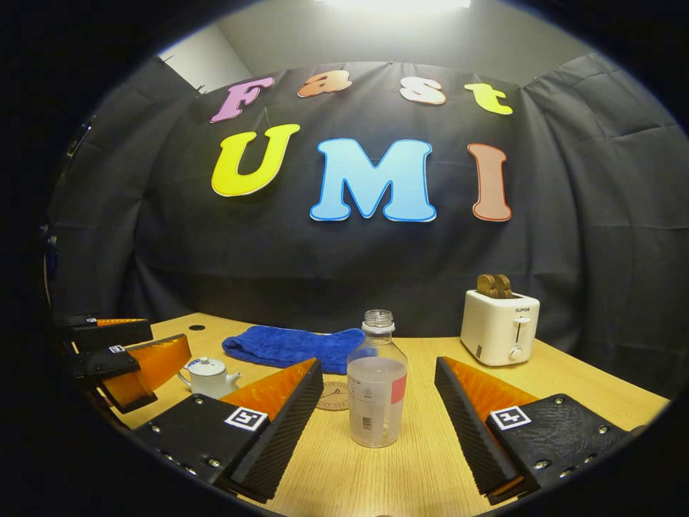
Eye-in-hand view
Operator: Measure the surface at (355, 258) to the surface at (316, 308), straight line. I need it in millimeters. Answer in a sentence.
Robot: Measured in 3D, the distance from the surface at (355, 258) to the surface at (316, 308) is 202 mm.
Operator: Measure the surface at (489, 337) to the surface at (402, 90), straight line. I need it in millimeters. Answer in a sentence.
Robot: Measured in 3D, the distance from the surface at (489, 337) to the surface at (402, 90) is 986 mm.
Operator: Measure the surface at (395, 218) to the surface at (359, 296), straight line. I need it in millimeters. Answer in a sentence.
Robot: Measured in 3D, the distance from the surface at (395, 218) to the surface at (359, 296) is 272 mm.
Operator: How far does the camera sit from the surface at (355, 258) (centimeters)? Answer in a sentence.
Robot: Relative to the camera, the surface at (355, 258) sits at a depth of 64.6 cm.
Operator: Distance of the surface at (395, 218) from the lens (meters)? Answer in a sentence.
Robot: In this image, the depth of the surface at (395, 218) is roughly 0.629 m.
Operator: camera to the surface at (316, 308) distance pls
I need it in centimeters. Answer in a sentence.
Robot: From the lens, the surface at (316, 308) is about 66.4 cm away.
